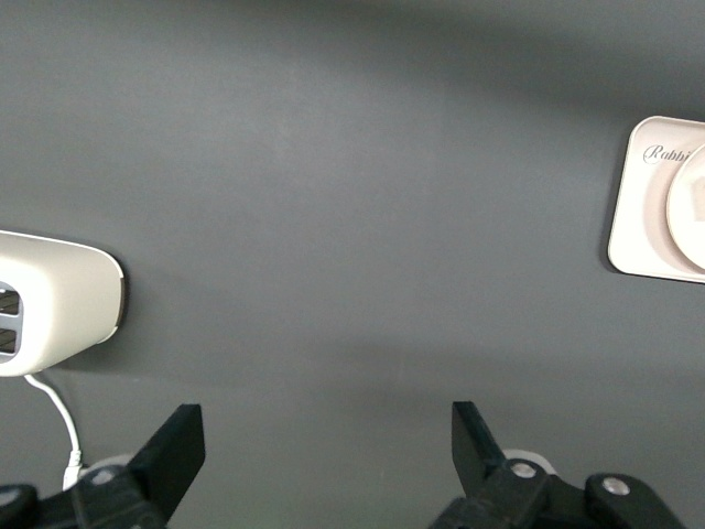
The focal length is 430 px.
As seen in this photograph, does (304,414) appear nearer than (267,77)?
No

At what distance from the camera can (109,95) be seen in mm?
567

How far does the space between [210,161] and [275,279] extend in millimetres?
184

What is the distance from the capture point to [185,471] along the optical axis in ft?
0.446

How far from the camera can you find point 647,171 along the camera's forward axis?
0.602m

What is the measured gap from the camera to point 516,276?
2.018 feet

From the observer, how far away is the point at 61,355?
482mm

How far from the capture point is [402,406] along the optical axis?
0.632 m

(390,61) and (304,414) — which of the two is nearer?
(390,61)

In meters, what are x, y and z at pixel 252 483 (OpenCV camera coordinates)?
(-0.155, 0.322, 0.638)

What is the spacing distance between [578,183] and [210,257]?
20.88 inches

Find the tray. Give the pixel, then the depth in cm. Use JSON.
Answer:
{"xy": [639, 220], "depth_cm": 61.0}

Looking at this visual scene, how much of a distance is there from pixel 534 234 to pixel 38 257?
2.066ft

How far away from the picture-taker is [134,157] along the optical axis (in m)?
0.577

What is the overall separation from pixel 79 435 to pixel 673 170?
3.088 ft

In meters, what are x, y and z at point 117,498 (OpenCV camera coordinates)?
(-0.055, 0.053, 0.098)

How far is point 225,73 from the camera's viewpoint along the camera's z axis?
0.569 metres

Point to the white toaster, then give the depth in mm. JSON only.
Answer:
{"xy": [55, 303], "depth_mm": 448}
